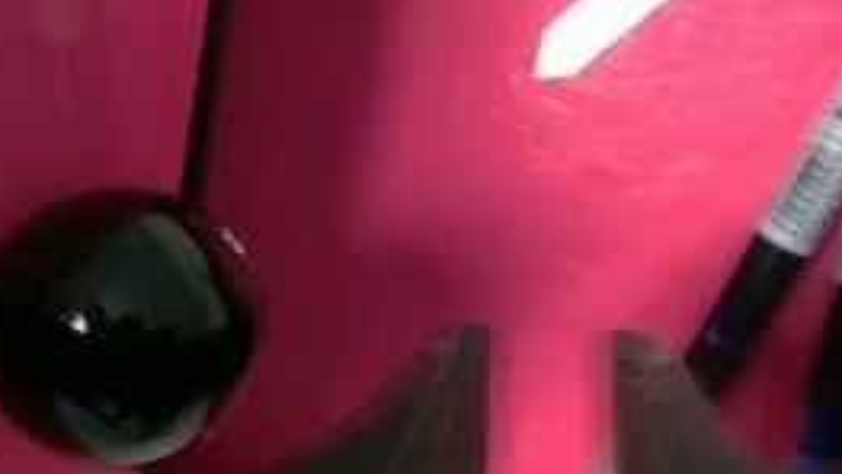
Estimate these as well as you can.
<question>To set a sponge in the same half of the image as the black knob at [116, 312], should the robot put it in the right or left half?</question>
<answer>left</answer>
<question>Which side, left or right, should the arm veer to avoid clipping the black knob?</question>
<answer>right</answer>
